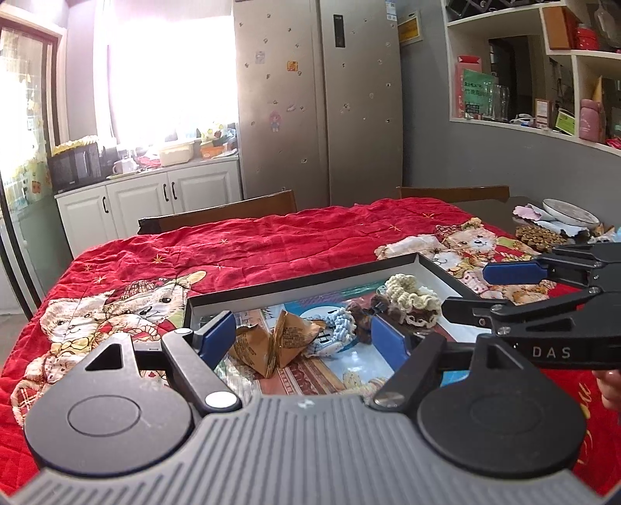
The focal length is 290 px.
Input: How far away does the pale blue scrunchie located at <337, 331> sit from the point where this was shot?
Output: The depth is 27.3 centimeters.
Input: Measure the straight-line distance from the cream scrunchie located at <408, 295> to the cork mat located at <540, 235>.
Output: They're about 50.4 centimeters apart.
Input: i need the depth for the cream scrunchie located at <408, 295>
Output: Roughly 30.4 centimeters from the viewpoint.
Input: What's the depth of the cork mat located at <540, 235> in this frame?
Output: Approximately 52.5 centimeters.
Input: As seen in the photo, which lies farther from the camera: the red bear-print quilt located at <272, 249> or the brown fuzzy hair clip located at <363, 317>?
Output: The farther one is the red bear-print quilt.
